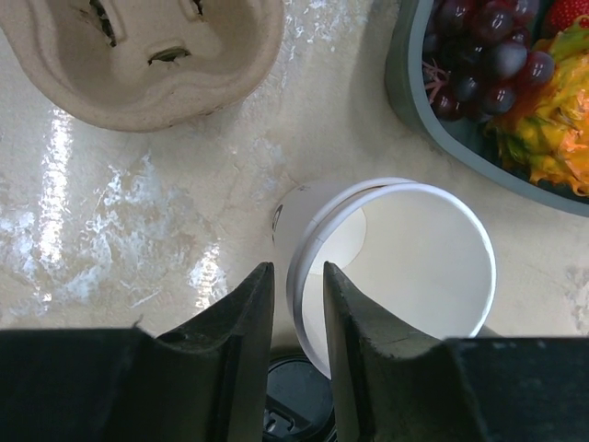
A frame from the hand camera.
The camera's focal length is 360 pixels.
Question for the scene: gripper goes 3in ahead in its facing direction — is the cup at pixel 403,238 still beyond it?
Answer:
No
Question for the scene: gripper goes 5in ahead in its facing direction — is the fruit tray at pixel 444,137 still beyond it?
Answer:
No
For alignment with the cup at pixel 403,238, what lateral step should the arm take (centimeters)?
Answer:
Roughly 5.5cm to the right.
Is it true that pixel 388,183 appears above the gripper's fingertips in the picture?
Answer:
Yes.
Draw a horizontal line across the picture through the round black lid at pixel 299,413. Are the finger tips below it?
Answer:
No.
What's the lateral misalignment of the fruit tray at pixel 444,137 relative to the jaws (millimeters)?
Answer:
Roughly 82mm to the right for the fruit tray at pixel 444,137.
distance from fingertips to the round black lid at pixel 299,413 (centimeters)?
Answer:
approx 17.7cm
